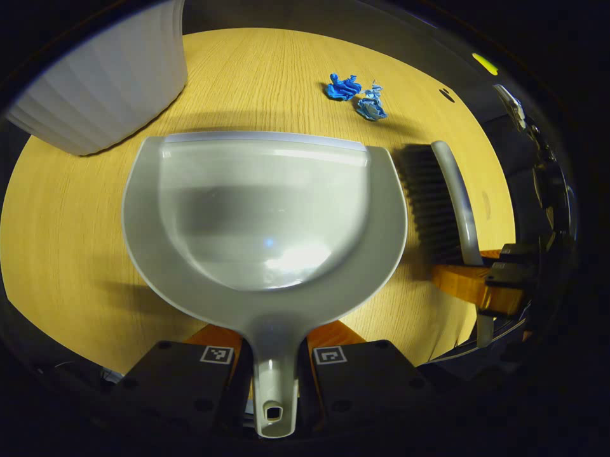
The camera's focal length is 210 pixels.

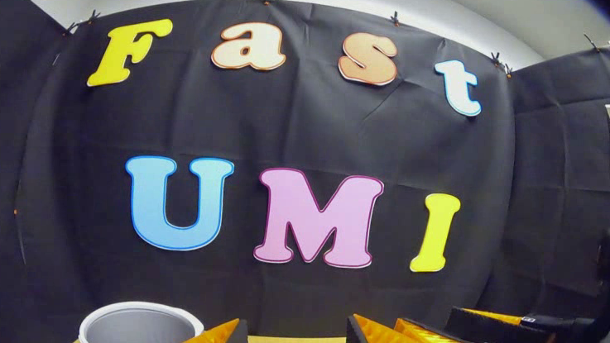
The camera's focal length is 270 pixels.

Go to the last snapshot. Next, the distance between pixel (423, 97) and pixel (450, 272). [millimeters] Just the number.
432
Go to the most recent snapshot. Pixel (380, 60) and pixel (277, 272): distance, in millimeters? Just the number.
526
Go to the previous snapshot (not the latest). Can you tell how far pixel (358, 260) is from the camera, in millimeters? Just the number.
154
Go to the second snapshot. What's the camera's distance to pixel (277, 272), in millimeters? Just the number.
455
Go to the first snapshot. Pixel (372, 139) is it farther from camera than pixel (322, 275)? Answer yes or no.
yes
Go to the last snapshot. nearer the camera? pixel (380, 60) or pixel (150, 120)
pixel (150, 120)
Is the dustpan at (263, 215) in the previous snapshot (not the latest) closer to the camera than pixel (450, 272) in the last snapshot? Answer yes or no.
yes
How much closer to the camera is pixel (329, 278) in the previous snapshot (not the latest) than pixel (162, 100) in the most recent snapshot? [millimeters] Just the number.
288
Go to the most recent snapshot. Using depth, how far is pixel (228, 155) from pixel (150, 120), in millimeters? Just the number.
175
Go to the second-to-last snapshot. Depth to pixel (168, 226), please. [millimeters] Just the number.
130
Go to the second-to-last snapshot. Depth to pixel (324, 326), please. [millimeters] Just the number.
104
